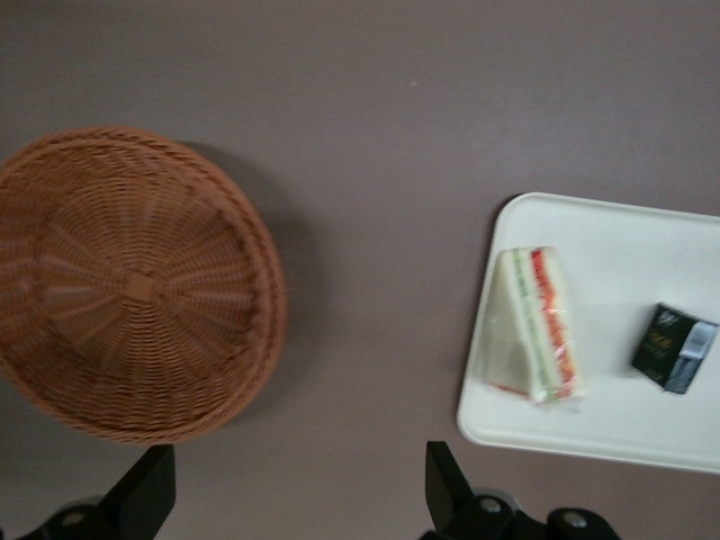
(1) Pick the farther one: point (43, 43) or point (245, 478).
Solution: point (245, 478)
(2) How much distance separates the camera from point (320, 213)? No need to be exact.
Solution: 42 cm
(3) Measure how far point (43, 43) and point (530, 114) are from each other. No need to be exact.
Solution: 45 cm
(4) quick check: point (585, 521) or point (505, 243) closer to cam?
Solution: point (585, 521)
(5) From the camera's point of view, is point (530, 114) more than 18 cm away? Reply YES or NO.
Solution: YES
(6) What is the depth value of point (648, 55)? No need to be exact.
Solution: 39 cm
(7) Kindly provide the distance between point (648, 55) and point (245, 478). No need to be exact.
Solution: 58 cm
